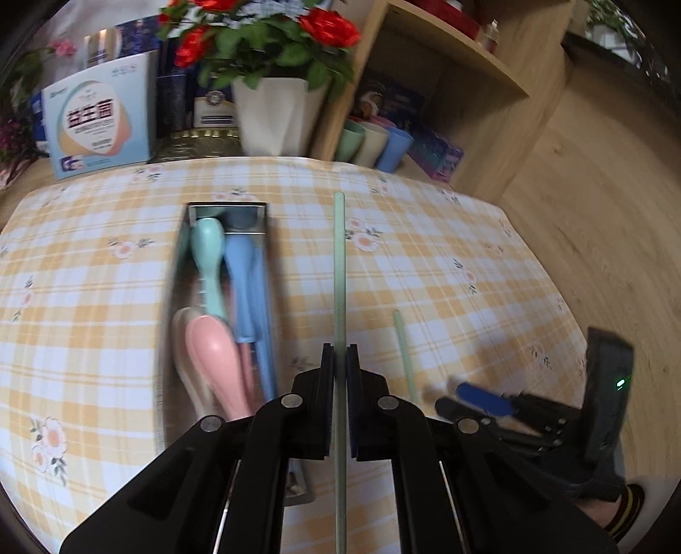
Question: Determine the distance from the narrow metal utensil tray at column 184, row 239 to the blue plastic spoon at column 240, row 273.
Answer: Somewhere around 71mm.

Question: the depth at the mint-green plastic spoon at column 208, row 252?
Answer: I'd estimate 248mm.

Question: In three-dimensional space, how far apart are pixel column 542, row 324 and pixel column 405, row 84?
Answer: Estimated: 754mm.

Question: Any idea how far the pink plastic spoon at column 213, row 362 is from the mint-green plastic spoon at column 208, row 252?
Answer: The distance is about 121mm.

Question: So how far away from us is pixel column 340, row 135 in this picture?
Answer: I'd estimate 432mm.

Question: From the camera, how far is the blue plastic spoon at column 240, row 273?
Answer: About 241mm.

